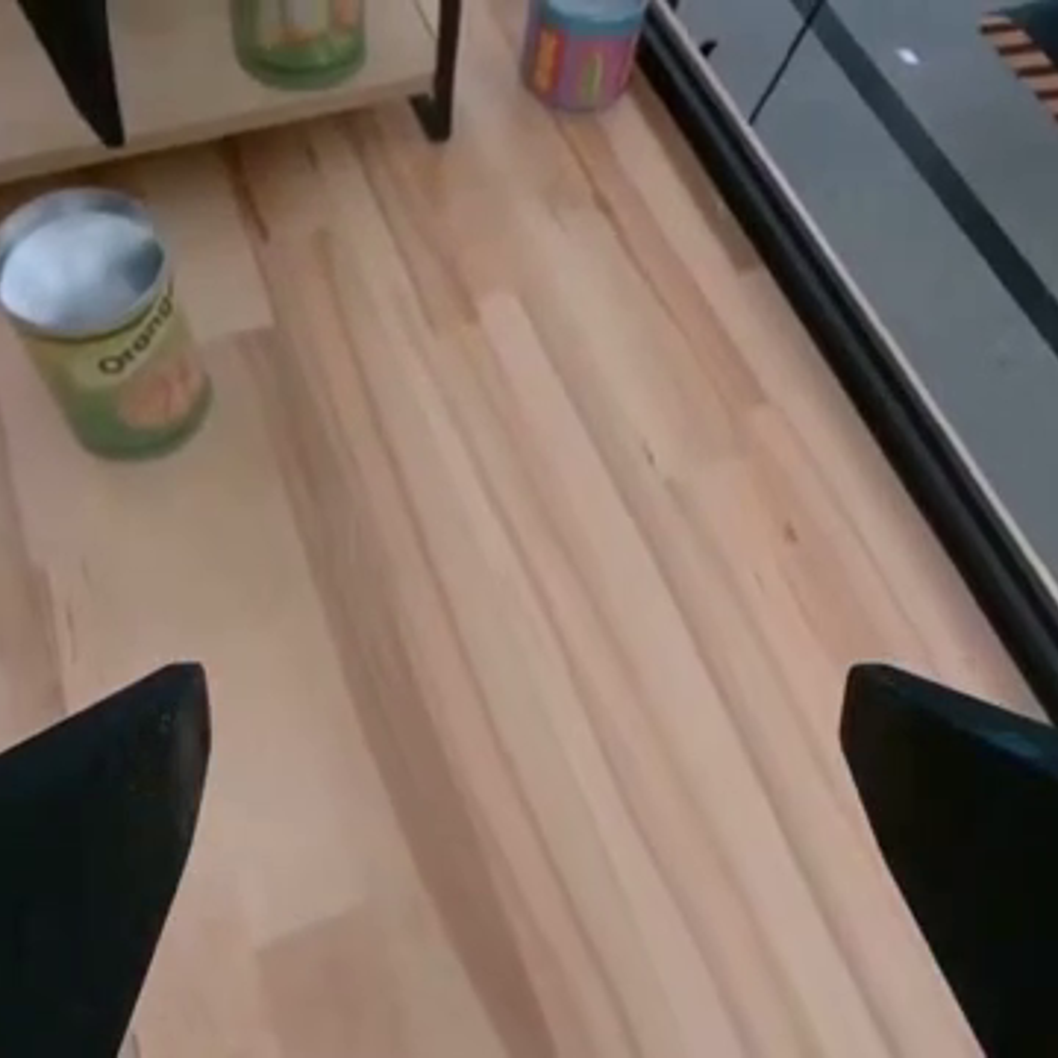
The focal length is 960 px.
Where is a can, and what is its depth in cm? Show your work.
Position in the image: (77, 251)
Edge pixels: (42, 197), (169, 452)
Size in pixels = √((169 − 42)² + (452 − 197)²) = 285 px
Real size ≈ 11.5 cm
Distance = focal length × real size / size in pixels = 960 × 11.5 / 285 = 38.7 cm
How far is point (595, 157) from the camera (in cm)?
53.0
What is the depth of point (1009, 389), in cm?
151.3
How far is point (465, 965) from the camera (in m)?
0.354
